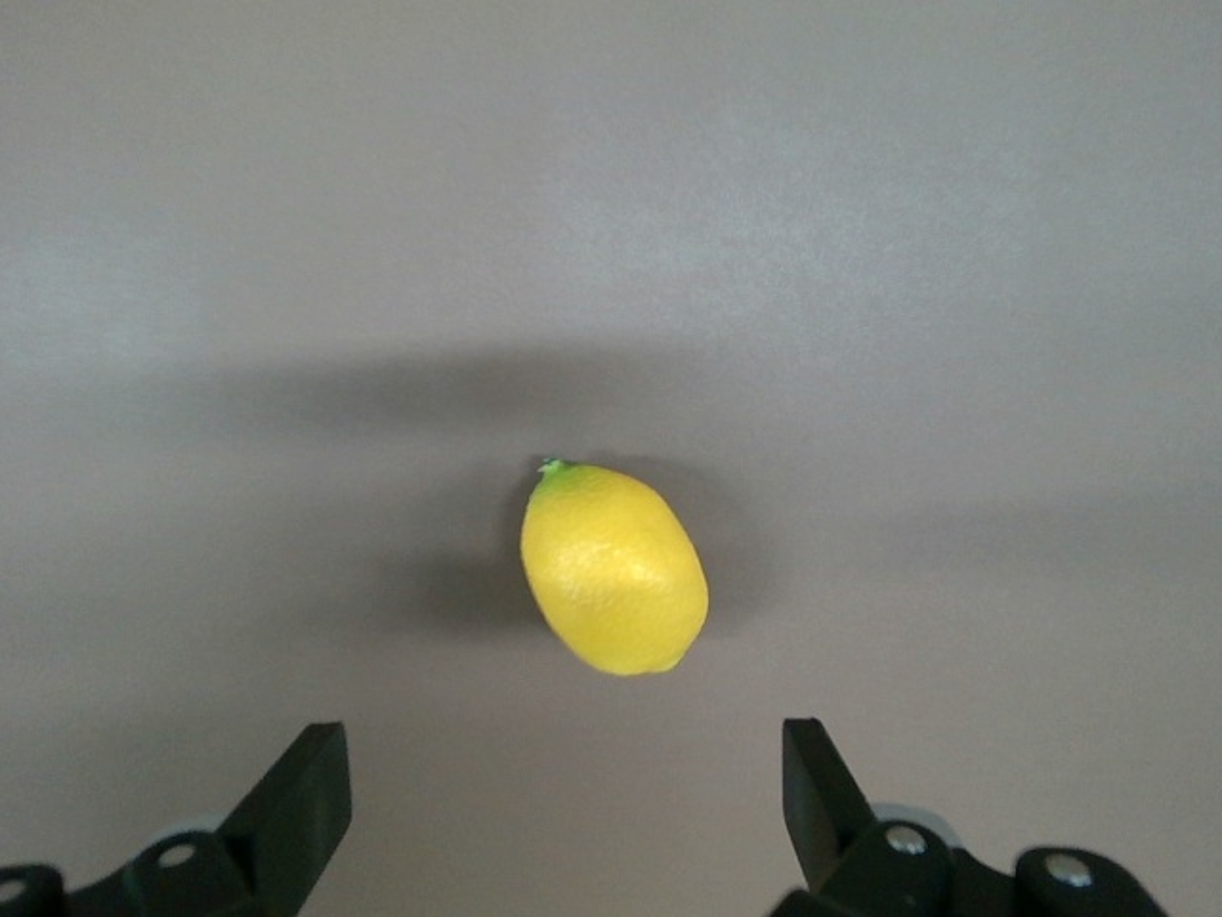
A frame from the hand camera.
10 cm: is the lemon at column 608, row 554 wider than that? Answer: no
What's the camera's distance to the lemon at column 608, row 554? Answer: The lemon at column 608, row 554 sits about 27.2 cm away.
